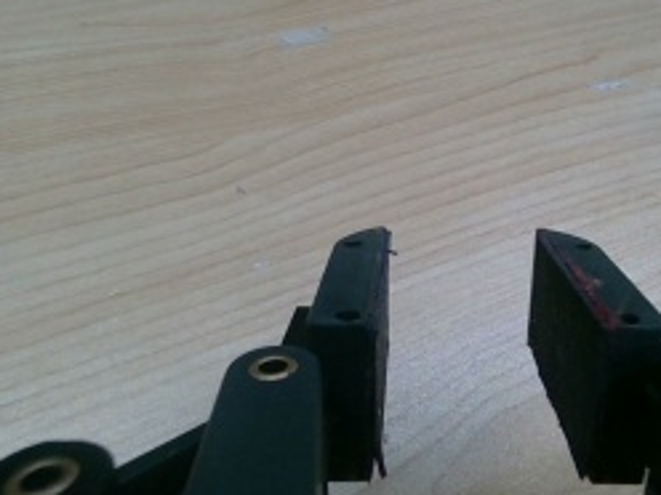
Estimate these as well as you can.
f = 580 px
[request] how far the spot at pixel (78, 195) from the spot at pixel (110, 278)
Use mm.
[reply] Estimated: 36 mm.
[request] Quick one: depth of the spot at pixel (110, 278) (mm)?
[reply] About 160 mm from the camera.
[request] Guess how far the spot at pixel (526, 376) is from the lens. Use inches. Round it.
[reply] It's roughly 5 in from the lens.
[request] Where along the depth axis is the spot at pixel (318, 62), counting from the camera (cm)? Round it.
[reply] 23 cm from the camera.
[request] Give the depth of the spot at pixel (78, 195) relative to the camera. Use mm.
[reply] Depth: 182 mm.
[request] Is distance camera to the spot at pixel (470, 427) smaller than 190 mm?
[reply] yes
